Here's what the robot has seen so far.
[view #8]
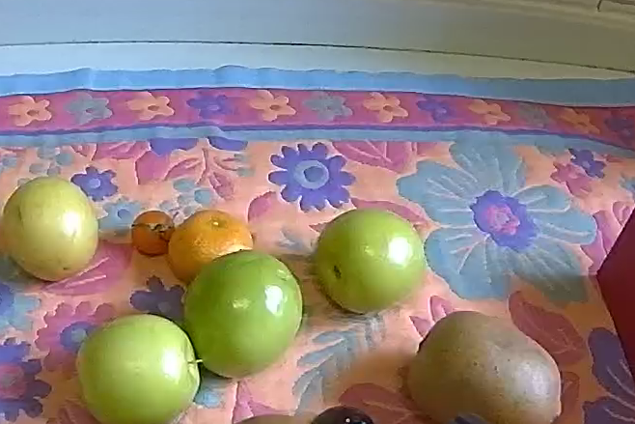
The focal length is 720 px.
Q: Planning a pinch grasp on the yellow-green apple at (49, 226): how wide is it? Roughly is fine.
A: 2 in
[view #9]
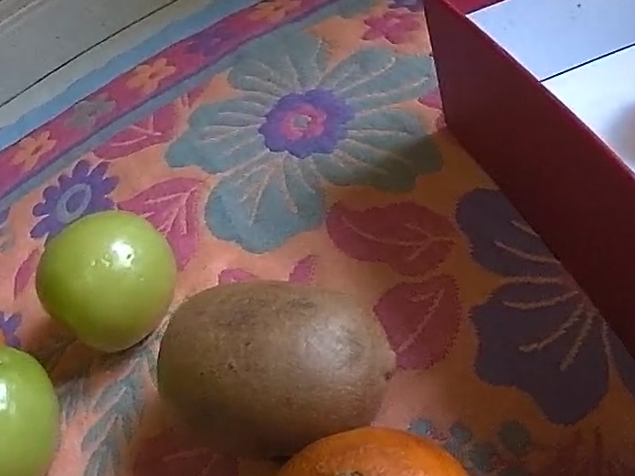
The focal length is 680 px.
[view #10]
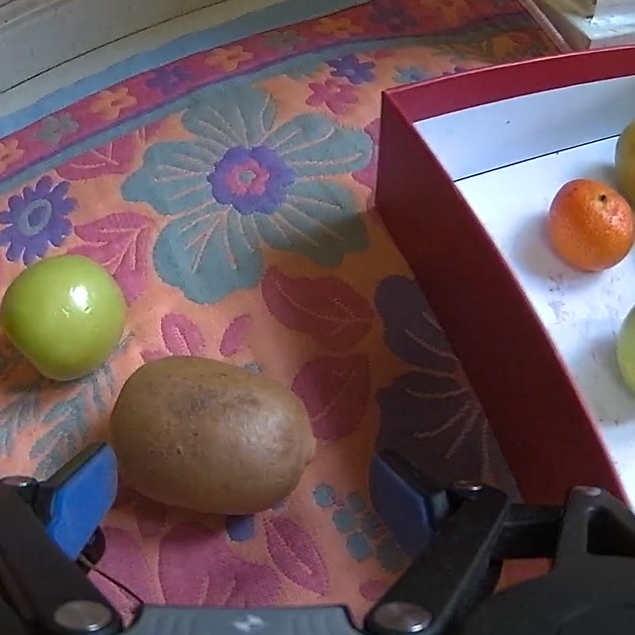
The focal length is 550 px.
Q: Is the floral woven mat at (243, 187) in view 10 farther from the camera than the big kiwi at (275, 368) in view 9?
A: yes
